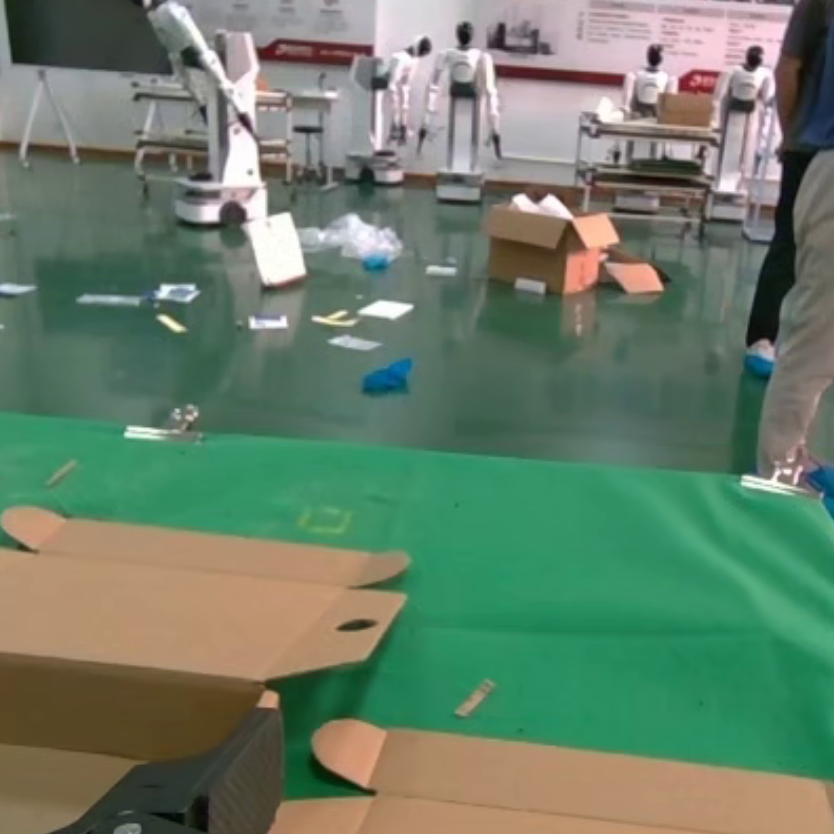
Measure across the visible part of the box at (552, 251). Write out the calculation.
Actual span ~ 60.8 cm
Edges: (490, 247), (601, 255)
Span in pixels = sqrt((601 - 490)**2 + (255 - 247)**2) = 111 px
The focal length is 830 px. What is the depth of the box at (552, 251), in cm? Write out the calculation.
Distance from the camera = focal length * actual span / span in pixels = 830 * 60.8 / 111 = 454.6 cm
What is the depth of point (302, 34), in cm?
629.6
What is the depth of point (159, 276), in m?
4.124
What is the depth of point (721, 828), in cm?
40.8
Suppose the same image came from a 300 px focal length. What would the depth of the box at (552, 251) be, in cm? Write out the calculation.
Distance from the camera = focal length * actual span / span in pixels = 300 * 60.8 / 111 = 164.3 cm
